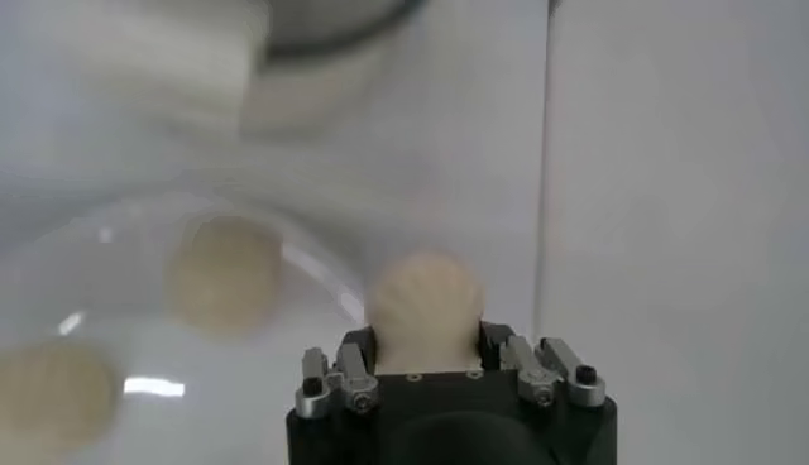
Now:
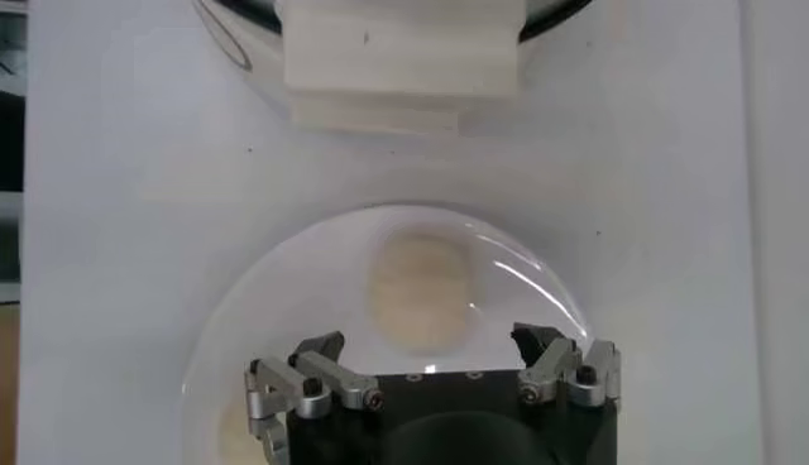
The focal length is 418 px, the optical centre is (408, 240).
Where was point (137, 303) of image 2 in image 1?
out of view
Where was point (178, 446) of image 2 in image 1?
out of view
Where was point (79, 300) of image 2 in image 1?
out of view
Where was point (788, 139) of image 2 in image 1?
[594, 136]
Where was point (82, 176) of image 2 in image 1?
out of view
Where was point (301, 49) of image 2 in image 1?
out of view
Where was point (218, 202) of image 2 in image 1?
out of view
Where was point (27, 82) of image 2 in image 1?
out of view
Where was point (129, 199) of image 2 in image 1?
out of view
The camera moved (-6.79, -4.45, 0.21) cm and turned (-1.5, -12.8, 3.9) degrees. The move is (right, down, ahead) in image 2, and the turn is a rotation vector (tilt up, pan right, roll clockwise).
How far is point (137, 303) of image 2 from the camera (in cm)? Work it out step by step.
In image 1: out of view, so can't triangulate
Depth ≈ 30.4 cm
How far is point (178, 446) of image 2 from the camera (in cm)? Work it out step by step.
In image 1: out of view, so can't triangulate
Depth ≈ 30.4 cm
